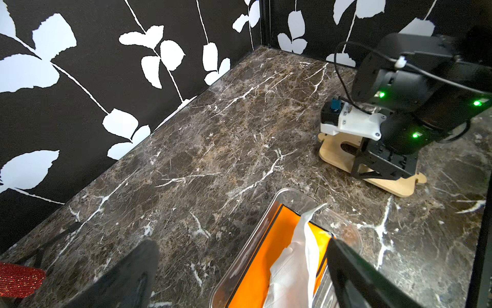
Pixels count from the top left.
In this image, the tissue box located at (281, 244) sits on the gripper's right.
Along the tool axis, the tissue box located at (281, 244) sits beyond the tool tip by 9.6 centimeters.
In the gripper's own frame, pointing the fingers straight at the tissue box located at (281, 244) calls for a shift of 5.5 centimeters to the right and 13.0 centimeters down.
